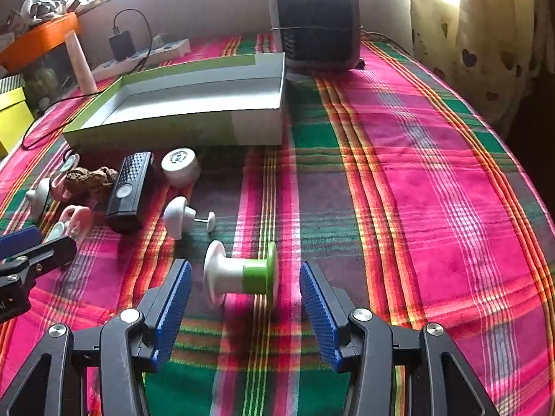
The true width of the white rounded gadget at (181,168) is 2.6 centimetres.
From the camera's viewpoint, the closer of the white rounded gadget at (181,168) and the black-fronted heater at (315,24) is the white rounded gadget.
